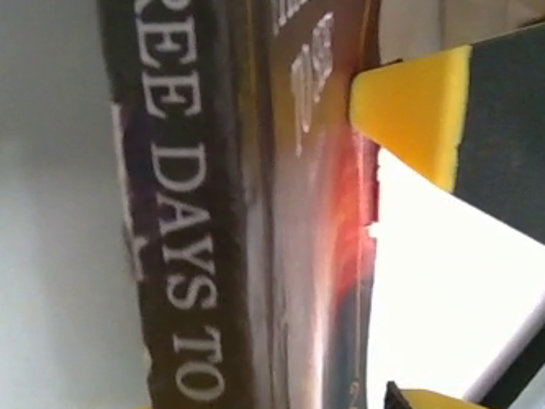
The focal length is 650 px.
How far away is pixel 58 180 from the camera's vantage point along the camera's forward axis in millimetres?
136

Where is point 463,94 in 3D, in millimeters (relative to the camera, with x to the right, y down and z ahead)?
(44, -25, 146)

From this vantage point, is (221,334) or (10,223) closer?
(221,334)

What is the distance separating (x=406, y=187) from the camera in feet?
0.737

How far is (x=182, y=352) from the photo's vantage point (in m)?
0.052

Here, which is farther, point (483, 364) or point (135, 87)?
point (483, 364)

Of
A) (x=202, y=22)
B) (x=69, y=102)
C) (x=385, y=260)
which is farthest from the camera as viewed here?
(x=385, y=260)

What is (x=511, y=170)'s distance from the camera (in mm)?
148

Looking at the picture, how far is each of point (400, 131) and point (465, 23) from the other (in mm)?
66

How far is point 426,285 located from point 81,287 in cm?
15.3

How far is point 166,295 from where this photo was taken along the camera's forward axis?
0.051 metres

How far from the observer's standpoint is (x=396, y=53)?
197 millimetres

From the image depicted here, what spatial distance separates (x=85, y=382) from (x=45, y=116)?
0.218ft

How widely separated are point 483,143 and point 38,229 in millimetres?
101

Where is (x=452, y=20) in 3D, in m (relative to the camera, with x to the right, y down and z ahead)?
(0.058, -0.060, 0.204)

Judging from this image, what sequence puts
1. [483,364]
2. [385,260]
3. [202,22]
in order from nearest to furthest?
[202,22]
[385,260]
[483,364]

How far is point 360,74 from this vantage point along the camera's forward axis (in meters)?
0.164

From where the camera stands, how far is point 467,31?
7.95 inches

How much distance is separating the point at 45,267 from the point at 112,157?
0.090 ft

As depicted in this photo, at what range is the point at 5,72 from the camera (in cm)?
12.1

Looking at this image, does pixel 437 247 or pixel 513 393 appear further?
pixel 513 393

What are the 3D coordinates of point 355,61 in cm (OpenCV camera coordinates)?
(2.0, -3.4, 15.1)

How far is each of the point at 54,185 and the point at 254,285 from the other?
9.5 centimetres
